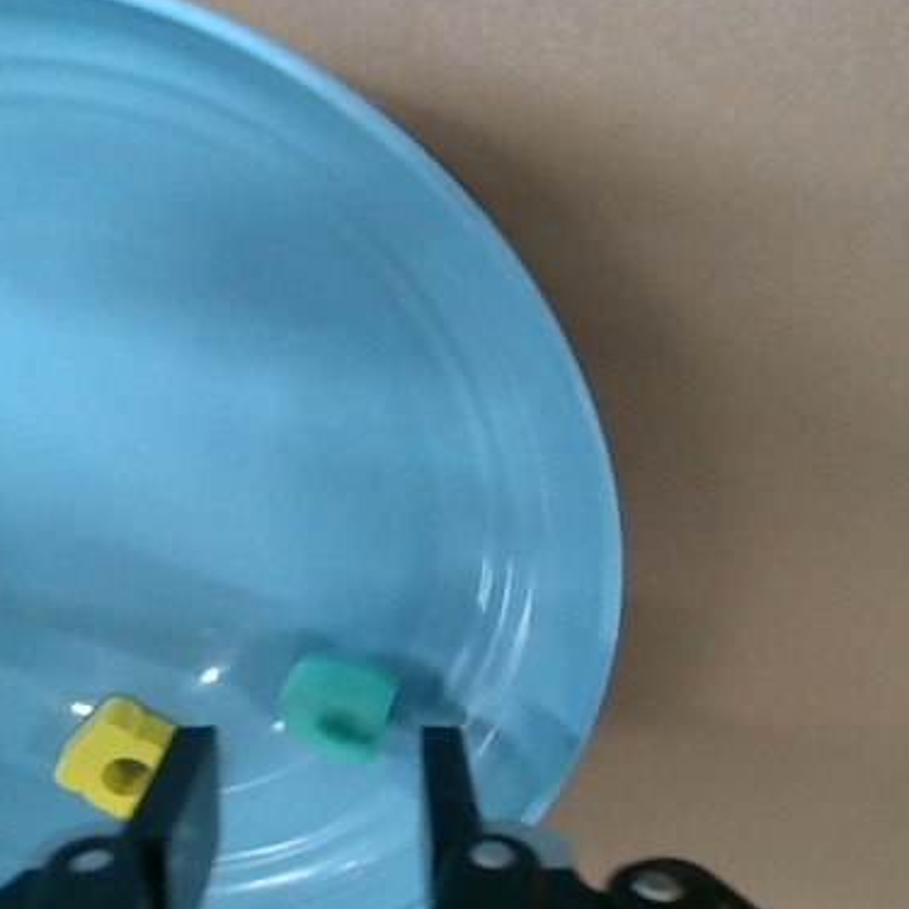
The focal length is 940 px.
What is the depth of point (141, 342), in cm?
16.5
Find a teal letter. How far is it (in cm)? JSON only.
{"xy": [335, 701], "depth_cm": 18.2}
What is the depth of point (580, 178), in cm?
15.2
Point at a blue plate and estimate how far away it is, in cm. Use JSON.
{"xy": [391, 270], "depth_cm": 15.3}
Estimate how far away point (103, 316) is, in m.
0.16
